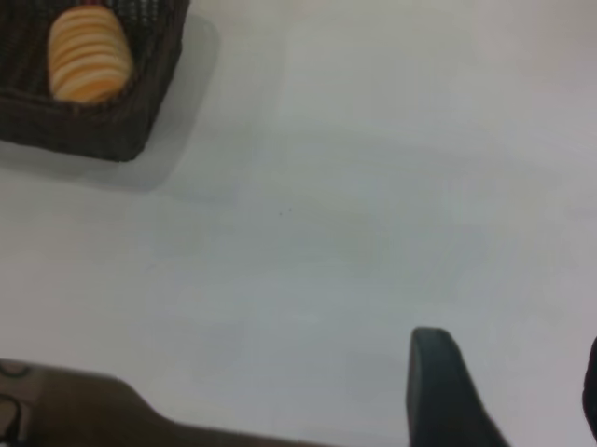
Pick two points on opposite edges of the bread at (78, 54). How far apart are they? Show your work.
True size ≈ 6.5 cm
Edge pixels: (48, 54), (131, 54)
Size in pixels = 131 − 48 = 83 px
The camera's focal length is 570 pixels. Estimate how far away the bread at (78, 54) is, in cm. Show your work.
Depth = focal length × true size ÷ size in pixels = 570 × 6.5 ÷ 83 = 44.6 cm
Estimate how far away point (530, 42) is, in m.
0.554
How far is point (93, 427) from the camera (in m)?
0.400
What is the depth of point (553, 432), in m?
0.404
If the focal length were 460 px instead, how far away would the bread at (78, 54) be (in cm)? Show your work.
Depth = focal length × true size ÷ size in pixels = 460 × 6.5 ÷ 83 = 36.0 cm
